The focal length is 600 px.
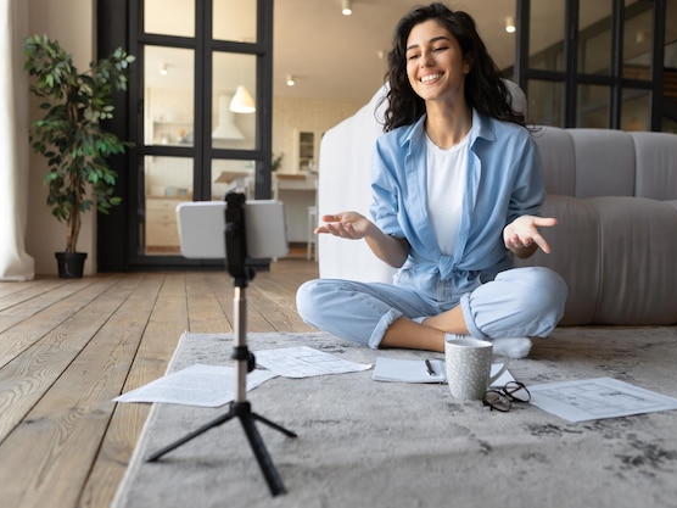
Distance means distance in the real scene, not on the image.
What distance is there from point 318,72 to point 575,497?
8049mm

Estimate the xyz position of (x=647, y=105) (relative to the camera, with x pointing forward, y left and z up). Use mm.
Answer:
(4966, -2545, 1225)

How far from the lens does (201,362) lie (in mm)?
1417

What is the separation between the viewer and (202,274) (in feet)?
13.6

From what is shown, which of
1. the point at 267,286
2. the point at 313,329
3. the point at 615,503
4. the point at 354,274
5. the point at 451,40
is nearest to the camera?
the point at 615,503

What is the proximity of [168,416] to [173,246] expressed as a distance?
132 inches

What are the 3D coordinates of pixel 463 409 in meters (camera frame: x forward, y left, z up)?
(1.08, -0.22, -0.28)

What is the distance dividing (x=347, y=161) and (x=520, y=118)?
1026 mm

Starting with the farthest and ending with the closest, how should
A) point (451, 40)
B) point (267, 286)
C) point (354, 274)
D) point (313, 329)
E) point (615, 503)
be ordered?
point (267, 286) → point (354, 274) → point (313, 329) → point (451, 40) → point (615, 503)

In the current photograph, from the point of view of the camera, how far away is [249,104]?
4495 mm

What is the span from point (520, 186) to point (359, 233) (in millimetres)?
554

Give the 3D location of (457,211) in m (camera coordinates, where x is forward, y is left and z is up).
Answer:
(1.61, -0.32, 0.11)

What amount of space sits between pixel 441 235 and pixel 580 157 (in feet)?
3.14

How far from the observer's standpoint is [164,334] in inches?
72.3

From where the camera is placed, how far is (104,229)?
420cm

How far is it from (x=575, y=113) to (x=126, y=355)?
4.31 meters

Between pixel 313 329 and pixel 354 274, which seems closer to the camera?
pixel 313 329

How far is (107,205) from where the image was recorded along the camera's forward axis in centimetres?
379

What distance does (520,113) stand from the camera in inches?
73.5

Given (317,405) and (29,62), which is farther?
(29,62)

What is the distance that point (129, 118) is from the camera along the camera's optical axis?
4.22 m

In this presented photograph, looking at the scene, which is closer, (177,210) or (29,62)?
(177,210)

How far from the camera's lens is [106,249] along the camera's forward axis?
421 cm
